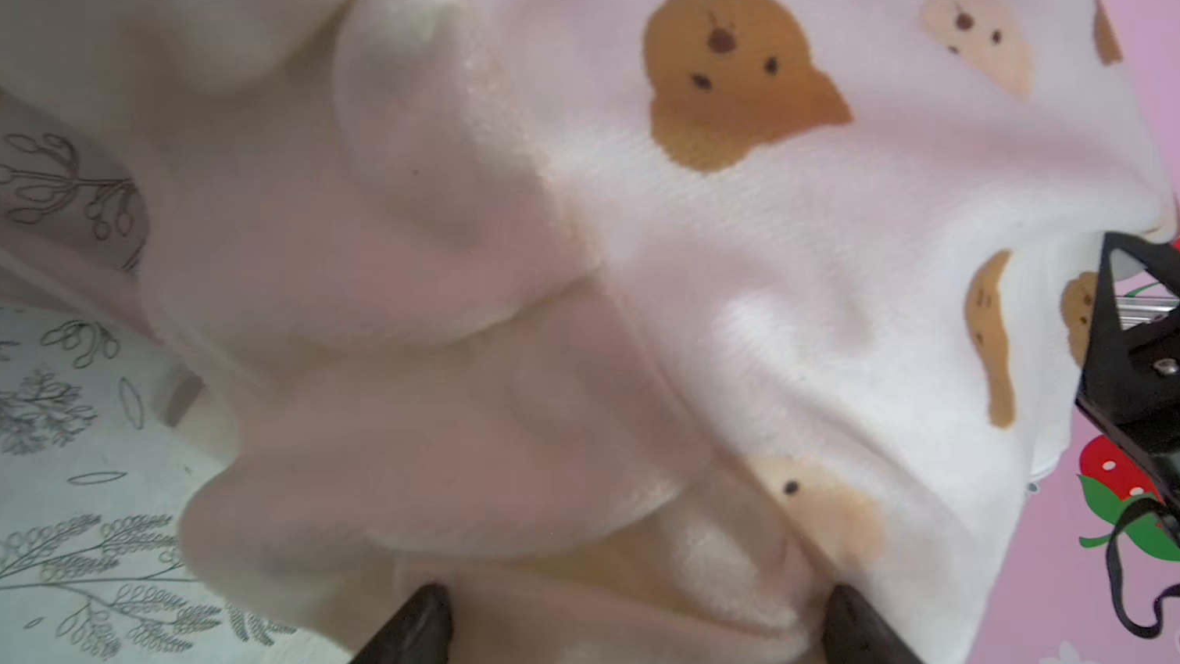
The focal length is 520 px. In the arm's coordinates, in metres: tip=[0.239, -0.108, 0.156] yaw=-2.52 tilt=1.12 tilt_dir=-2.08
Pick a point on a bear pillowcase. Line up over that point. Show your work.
Bear pillowcase: at (652, 127)
Where the gripper would land: (645, 599)
Offset right in the image ≈ -0.007 m
Offset up in the image ≈ 0.076 m
Image right, in the arm's axes = (cos(yaw), sin(yaw)) = (cos(-2.52), sin(-2.52)) = (-0.813, -0.582)
Image up, in the arm's axes = (-sin(yaw), cos(yaw)) = (0.582, -0.813)
Move = offset right · image right + offset up · image up = -0.007 · (-0.813, -0.582) + 0.076 · (0.582, -0.813) = (0.050, -0.058) m
New position = tip + move = (0.239, -0.108) + (0.050, -0.058) = (0.289, -0.166) m
Length of the move = √(0.050² + (-0.058)²) = 0.077 m
Already lined up (within 0.02 m)? 0.077 ≥ 0.02, so no
